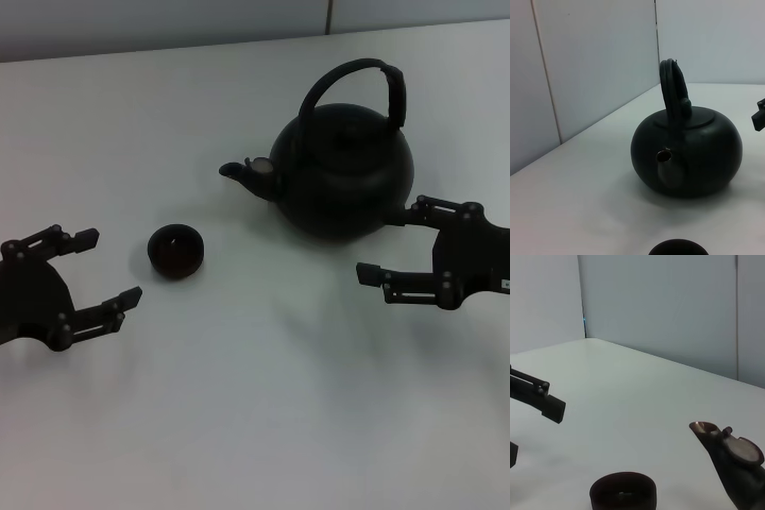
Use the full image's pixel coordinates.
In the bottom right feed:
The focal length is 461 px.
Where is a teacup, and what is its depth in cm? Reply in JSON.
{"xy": [624, 498], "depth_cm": 37.1}
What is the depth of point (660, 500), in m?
0.382
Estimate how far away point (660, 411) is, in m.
0.563
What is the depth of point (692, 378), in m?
0.678
